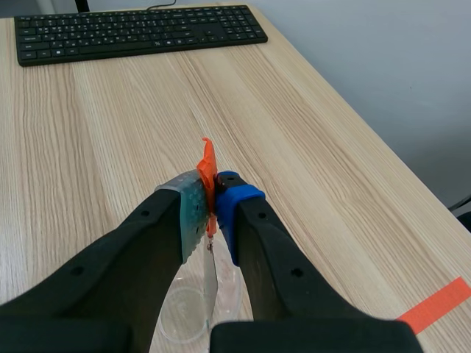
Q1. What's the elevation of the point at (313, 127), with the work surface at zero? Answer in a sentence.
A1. It's 0 mm up.

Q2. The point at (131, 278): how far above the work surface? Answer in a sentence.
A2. Its height is 213 mm.

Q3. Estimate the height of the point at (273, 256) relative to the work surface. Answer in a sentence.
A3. It's 224 mm up.

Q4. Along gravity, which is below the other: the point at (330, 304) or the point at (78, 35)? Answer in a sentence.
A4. It's the point at (78, 35).

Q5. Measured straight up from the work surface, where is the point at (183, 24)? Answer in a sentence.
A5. It's 16 mm up.

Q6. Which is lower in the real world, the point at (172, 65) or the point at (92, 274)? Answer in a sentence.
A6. It's the point at (172, 65).

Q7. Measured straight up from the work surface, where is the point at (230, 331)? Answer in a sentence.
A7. Its height is 243 mm.

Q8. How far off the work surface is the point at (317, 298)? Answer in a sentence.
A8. It's 232 mm up.

